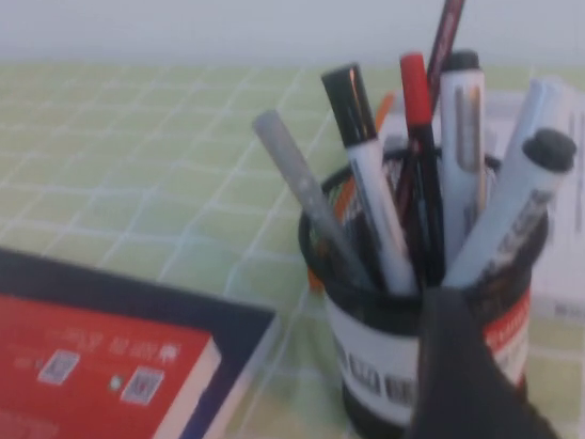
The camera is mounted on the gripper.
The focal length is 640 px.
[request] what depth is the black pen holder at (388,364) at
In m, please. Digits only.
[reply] 0.244
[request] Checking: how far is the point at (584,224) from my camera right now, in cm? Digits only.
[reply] 34.9
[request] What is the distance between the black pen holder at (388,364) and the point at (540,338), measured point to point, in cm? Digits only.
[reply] 11.0
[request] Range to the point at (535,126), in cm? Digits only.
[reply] 20.7
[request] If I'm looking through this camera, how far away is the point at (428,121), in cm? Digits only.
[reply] 25.6
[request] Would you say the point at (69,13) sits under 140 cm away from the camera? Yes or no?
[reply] yes
